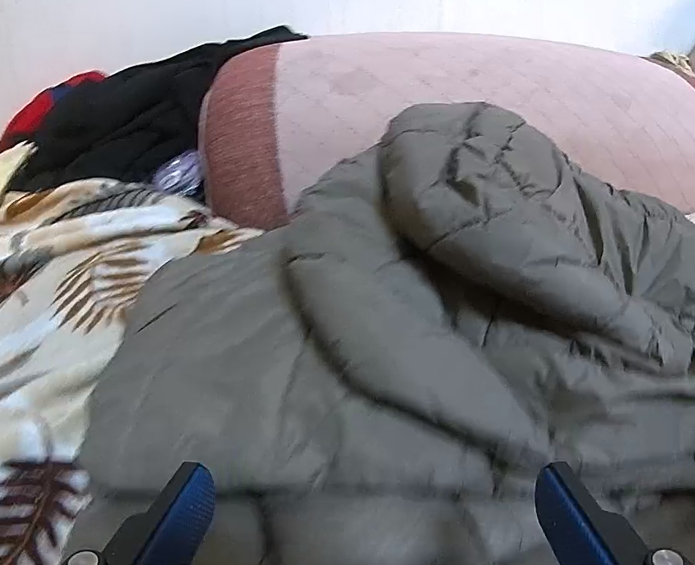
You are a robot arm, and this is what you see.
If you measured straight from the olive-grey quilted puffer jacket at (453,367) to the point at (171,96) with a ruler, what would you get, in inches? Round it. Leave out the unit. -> 23
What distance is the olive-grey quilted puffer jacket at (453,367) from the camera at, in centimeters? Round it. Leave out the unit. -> 16
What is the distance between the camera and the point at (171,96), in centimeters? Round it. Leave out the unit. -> 56
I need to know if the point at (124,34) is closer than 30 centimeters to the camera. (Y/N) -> N.
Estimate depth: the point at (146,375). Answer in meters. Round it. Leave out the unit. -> 0.20
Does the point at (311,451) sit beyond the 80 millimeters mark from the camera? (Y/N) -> Y.
